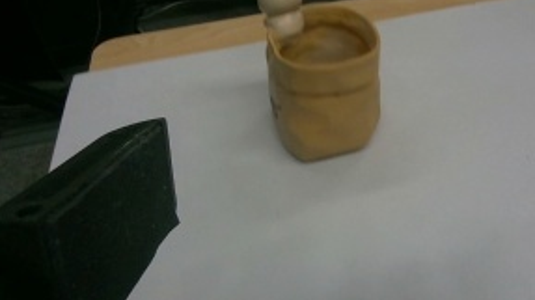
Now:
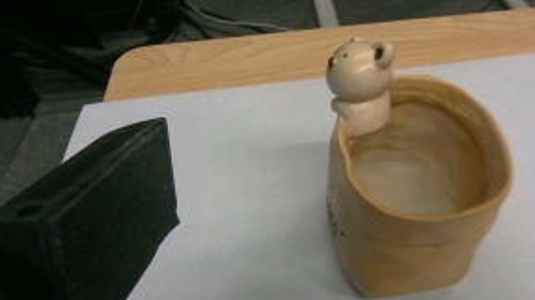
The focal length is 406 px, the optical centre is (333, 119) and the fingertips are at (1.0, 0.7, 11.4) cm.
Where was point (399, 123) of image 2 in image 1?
[316, 44]
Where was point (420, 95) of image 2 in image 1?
[325, 18]
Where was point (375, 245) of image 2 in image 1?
[299, 101]
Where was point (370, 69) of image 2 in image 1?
out of view
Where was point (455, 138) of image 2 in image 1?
[353, 45]
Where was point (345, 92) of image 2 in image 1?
[270, 8]
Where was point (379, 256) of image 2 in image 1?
[303, 112]
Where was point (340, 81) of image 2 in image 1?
[265, 1]
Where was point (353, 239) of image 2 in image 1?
[286, 105]
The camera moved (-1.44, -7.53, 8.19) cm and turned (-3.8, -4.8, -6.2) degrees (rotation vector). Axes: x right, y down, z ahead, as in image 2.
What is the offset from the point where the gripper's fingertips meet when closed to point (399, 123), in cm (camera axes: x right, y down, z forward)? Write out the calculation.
Match in image 1: (316, 44)
Lens distortion: small
With the camera's turn undone = (316, 44) rotated by (3.8, 4.8, 6.2) degrees = (360, 16)
Parallax in y = 16 - 123 = -107 px
Pixels from centre = 16 - 119 = -103 px
Depth = (focal length · move down - pixels from centre · move ahead) / parallax = (406 · (-7.53) - (-103) · 8.19) / (-107) = (-3057.18 - (-843.57)) / (-107) = -2213.61 / (-107) = 20.7 cm
Right of the camera = (x - centre x) · depth / focal length = (399 - 333) · 20.7 / 406 = 3.4 cm
Down from the camera = (y - centre y) · depth / focal length = (123 - 119) · 20.7 / 406 = 0.2 cm
From the fingertips = (right, down, depth) - fingertips = (3.4, 0.2, 20.7) - (1.0, 0.7, 11.4) = (2.4, -0.5, 9.3) cm
If I closed now, would that point be between the fingertips? no
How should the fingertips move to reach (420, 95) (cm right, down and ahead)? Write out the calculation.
Match in image 1: (325, 18)
Lens distortion: small
With the camera's turn undone = (325, 18) rotated by (3.8, 4.8, 6.2) degrees = (372, -10)
Parallax in y = -10 - 95 = -105 px
Pixels from centre = -10 - 119 = -129 px
Depth = (focal length · move down - pixels from centre · move ahead) / parallax = (406 · (-7.53) - (-129) · 8.19) / (-105) = (-3057.18 - (-1056.51)) / (-105) = -2000.67 / (-105) = 19.1 cm
Right of the camera = (x - centre x) · depth / focal length = (420 - 333) · 19.1 / 406 = 4.1 cm
Down from the camera = (y - centre y) · depth / focal length = (95 - 119) · 19.1 / 406 = -1.1 cm
From the fingertips = (right, down, depth) - fingertips = (4.1, -1.1, 19.1) - (1.0, 0.7, 11.4) = (3.1, -1.8, 7.7) cm
If I closed now, would that point be between the fingertips? no
